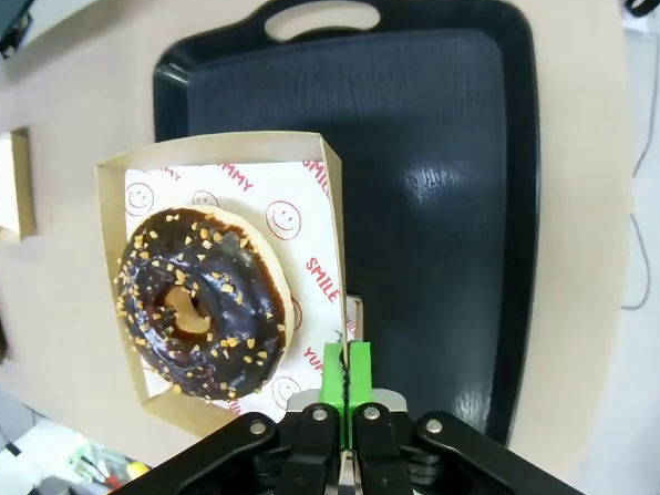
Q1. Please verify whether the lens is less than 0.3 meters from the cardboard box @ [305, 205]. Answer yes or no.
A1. Yes.

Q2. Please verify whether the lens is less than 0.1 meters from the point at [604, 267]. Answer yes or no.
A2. No.

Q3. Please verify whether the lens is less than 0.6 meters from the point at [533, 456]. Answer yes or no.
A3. Yes.

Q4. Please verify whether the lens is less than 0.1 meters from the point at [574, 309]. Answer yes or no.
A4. No.

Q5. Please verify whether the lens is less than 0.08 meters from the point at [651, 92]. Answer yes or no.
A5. No.

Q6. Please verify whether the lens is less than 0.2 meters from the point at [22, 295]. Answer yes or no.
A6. No.

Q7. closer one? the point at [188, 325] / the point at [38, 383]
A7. The point at [188, 325].

